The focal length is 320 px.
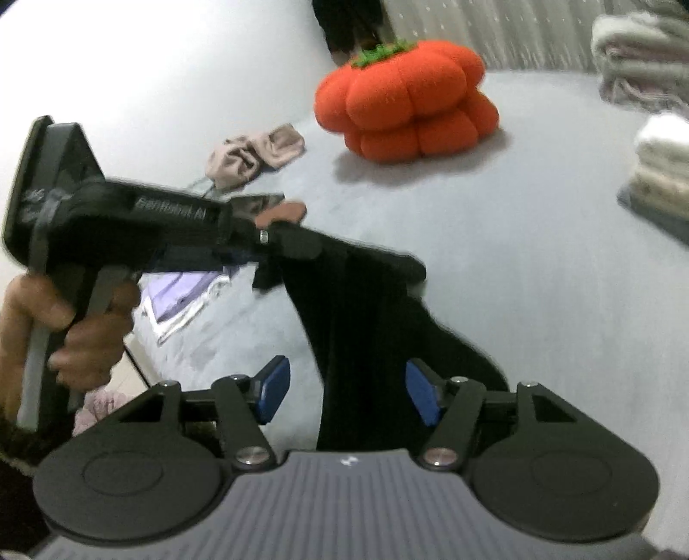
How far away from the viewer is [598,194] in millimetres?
326

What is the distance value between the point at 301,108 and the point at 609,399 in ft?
7.76

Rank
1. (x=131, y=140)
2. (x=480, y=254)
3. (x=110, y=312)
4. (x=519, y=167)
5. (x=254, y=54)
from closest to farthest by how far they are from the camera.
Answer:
(x=110, y=312), (x=480, y=254), (x=519, y=167), (x=131, y=140), (x=254, y=54)

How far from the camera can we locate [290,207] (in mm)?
593

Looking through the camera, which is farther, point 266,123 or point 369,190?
point 266,123

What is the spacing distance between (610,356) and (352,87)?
50.6 centimetres

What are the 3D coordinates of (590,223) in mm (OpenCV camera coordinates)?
(295, -77, 301)

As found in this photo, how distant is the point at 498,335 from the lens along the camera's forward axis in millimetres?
259

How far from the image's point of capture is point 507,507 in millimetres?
39

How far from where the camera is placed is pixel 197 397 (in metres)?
0.08

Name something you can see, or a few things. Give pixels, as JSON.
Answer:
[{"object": "garment", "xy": [366, 336]}]

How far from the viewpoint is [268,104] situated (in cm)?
182.2

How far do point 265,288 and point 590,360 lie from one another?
0.39 meters

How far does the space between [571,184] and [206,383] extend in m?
0.56

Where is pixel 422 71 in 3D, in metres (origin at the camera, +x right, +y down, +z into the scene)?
(0.116, -0.331, 0.401)

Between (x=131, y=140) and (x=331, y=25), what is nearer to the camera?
(x=131, y=140)

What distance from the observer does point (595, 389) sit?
185mm

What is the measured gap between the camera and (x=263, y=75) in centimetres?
171.7
